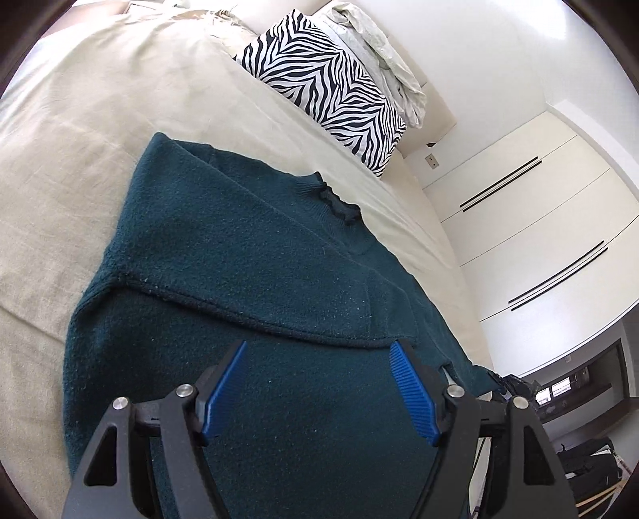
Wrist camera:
depth reading for the spot at pixel (389,169): 95.1 centimeters.
the spot at pixel (180,401)-to-spot at pixel (175,162) depth gap: 11.2 centimeters.
range to the spot at pixel (391,422): 22.5 centimeters.
est. distance the spot at pixel (391,422) to the spot at pixel (180,401): 23.6 centimeters.
camera depth of the spot at pixel (436,92): 132.8 centimeters.
depth of the spot at pixel (498,301): 147.9 centimeters.
3D dist the spot at pixel (389,169) to the spot at pixel (436,92): 118.8 centimeters.
